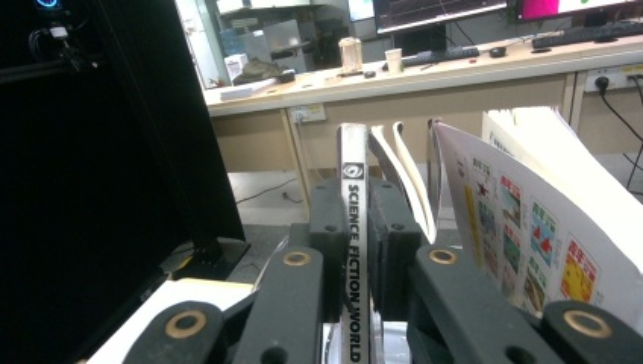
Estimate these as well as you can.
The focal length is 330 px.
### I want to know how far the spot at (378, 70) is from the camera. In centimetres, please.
About 162.6 cm.

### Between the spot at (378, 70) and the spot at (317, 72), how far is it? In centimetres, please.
About 46.6 cm.

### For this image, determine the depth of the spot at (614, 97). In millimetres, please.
About 1187 mm.

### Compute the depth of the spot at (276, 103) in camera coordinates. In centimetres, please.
About 161.6 cm.

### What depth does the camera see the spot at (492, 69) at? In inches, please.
About 49.8 in.

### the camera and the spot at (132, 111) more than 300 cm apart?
No.

